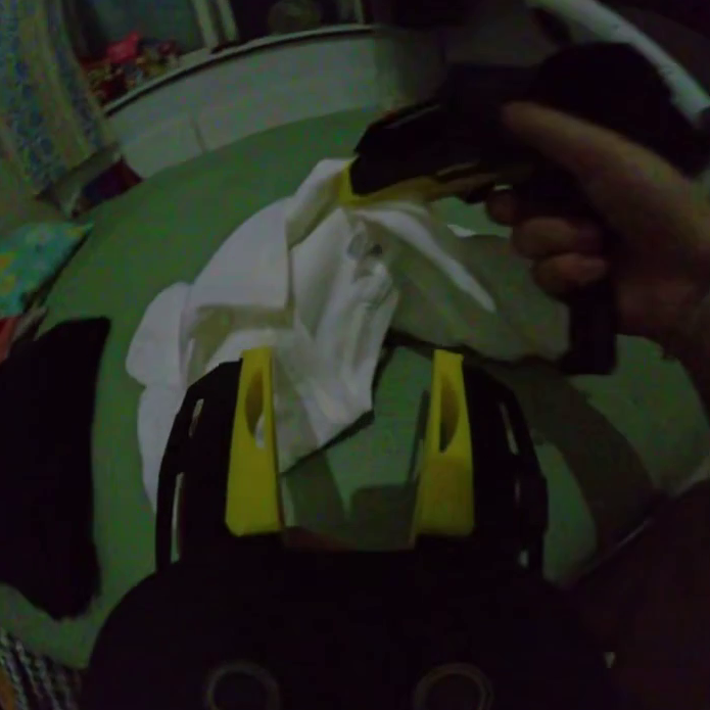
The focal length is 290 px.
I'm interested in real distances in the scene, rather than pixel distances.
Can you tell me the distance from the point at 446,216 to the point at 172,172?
4.776 feet

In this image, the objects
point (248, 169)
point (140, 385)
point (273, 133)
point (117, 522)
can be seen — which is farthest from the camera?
point (273, 133)

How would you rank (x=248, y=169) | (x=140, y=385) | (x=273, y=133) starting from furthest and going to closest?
(x=273, y=133) > (x=248, y=169) > (x=140, y=385)

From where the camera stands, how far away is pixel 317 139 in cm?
90.1

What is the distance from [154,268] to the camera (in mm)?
507

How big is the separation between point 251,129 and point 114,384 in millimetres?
1638

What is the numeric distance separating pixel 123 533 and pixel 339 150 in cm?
100.0

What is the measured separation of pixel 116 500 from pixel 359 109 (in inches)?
72.76

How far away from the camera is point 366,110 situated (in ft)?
3.99

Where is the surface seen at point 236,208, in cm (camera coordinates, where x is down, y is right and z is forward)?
(-34.3, -27.5, 59.4)

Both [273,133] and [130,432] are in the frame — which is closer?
[130,432]

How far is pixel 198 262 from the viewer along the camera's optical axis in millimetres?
478

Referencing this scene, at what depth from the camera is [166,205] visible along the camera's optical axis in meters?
0.76

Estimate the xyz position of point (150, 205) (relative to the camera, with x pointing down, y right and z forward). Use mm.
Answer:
(-553, -744, 820)

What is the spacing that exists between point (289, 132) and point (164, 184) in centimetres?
60.9

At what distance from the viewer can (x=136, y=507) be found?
22.9 centimetres

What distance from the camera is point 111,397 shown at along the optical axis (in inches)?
12.60

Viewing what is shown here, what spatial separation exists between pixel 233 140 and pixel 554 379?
6.032 feet

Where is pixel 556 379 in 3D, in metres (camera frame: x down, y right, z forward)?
(0.022, 0.197, 0.241)

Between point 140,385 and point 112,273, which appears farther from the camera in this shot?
point 112,273

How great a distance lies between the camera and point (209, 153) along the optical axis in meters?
1.18

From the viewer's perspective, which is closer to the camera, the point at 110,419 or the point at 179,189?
the point at 110,419

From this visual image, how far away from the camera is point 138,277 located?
502 mm
